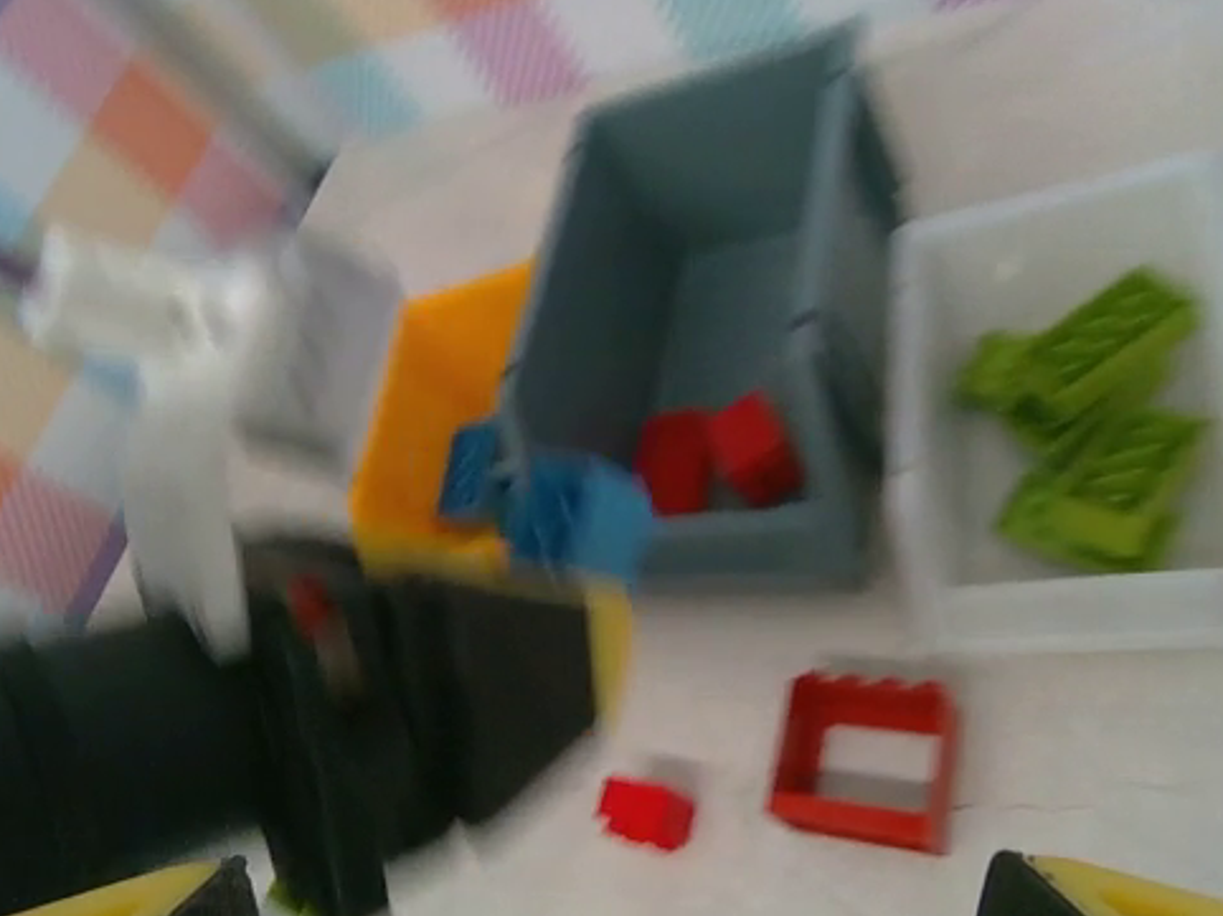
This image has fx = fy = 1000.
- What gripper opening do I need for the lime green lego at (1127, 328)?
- approx. 4 centimetres
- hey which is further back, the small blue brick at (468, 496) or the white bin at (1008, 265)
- the small blue brick
